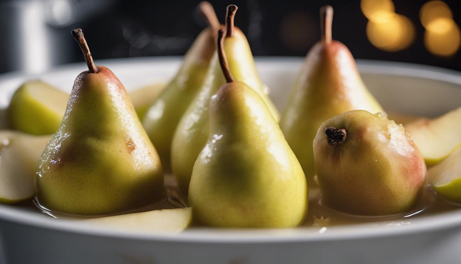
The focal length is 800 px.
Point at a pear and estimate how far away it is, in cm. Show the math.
Pixel: (245, 164)
Edges: (220, 29), (259, 226)
Size in pixels = sqrt((259 - 220)^2 + (226 - 29)^2) = 201 px
Real size ≈ 10.6 cm
Depth = focal length * real size / size in pixels = 800 * 10.6 / 201 = 42.2 cm
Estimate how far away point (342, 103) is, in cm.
50.5
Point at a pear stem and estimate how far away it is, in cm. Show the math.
Pixel: (223, 57)
Edges: (218, 30), (228, 83)
Size in pixels = sqrt((228 - 218)^2 + (83 - 30)^2) = 54 px
Real size ≈ 3.1 cm
Depth = focal length * real size / size in pixels = 800 * 3.1 / 54 = 45.9 cm
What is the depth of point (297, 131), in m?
0.50
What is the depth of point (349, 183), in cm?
44.2
